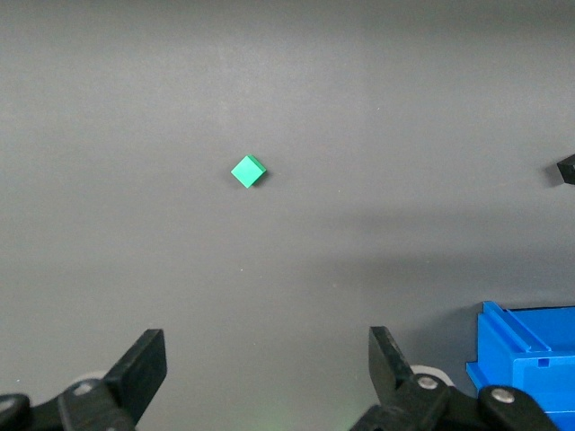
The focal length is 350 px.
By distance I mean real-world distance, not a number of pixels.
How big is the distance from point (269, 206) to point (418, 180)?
0.776 feet

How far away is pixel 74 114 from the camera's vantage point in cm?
55.2

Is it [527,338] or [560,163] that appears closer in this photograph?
[527,338]

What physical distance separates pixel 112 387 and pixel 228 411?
0.647 m

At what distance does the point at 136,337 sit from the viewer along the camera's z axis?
2.124 ft

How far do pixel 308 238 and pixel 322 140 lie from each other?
0.519 ft

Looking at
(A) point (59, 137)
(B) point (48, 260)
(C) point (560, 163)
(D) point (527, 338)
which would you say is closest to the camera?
(D) point (527, 338)

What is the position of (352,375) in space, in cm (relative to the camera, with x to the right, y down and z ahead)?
(11.3, 28.5, 63.1)

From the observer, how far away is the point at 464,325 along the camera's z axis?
1.932ft

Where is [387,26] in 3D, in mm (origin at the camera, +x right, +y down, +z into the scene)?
(137, -272, 486)

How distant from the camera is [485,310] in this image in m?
0.568

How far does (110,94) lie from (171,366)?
49.3cm

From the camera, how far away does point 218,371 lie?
2.138 ft

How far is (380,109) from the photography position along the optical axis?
0.514 metres

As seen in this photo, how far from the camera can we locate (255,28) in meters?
0.500

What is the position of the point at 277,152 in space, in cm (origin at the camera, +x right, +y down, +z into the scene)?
(-2.0, -10.4, 54.2)

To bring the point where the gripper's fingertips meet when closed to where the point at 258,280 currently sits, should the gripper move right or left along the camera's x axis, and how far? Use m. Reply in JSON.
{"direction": "left", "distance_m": 0.045}

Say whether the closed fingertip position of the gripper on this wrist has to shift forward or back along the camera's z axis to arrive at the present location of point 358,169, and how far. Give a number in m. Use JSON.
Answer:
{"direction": "forward", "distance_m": 0.374}

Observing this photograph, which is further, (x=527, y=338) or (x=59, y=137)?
(x=59, y=137)

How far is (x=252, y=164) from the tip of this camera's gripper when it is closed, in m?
0.384

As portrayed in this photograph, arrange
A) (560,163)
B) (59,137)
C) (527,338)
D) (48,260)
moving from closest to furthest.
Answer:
(527,338) < (560,163) < (59,137) < (48,260)

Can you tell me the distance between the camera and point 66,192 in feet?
1.924

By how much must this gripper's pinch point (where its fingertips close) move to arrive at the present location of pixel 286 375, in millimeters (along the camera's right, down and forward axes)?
(3, 227, 478)

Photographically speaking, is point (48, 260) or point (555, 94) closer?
point (555, 94)

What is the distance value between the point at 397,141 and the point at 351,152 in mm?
70

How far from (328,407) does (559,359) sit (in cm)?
38.8

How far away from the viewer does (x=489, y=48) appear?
48.3cm
